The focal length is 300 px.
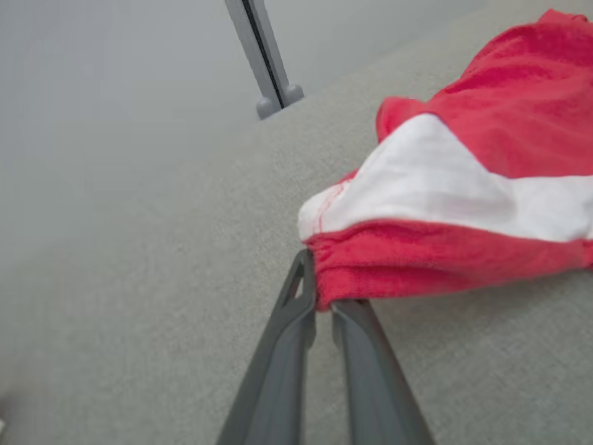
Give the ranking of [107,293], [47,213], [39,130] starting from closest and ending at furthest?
1. [107,293]
2. [39,130]
3. [47,213]

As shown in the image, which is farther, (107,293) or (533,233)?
(107,293)

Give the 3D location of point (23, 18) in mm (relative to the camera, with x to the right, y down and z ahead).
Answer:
(-380, -285, 432)

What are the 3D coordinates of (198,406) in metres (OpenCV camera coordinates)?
(-0.051, 0.096, 0.165)

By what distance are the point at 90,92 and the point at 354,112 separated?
1.537 ft

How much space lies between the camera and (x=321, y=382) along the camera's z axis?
0.497ft

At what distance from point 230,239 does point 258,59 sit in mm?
499

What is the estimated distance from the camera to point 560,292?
13.9cm

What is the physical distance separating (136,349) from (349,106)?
0.268 meters

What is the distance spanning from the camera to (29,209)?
23.13 inches

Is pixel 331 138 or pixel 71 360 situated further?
pixel 331 138

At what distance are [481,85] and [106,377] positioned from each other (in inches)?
12.12

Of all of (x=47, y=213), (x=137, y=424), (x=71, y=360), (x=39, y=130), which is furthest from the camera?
(x=47, y=213)

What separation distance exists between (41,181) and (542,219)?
71.7cm

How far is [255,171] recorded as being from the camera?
0.281m

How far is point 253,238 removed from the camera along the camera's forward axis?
0.225 m

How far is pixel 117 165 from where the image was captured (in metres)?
0.610

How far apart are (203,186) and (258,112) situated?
0.422m

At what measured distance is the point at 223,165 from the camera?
311 millimetres

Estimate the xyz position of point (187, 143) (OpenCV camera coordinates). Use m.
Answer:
(-0.220, -0.160, 0.644)

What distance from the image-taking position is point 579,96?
0.158m

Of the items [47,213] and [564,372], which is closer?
[564,372]

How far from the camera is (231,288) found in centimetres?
20.4
